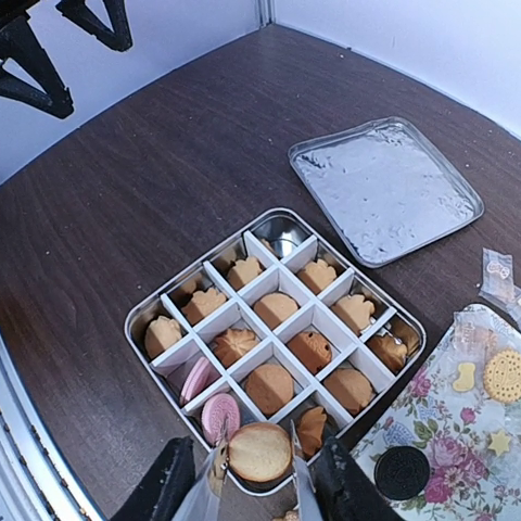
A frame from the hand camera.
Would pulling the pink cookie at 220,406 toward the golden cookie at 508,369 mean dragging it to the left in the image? no
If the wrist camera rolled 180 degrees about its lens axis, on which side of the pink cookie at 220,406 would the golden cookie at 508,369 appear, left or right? left
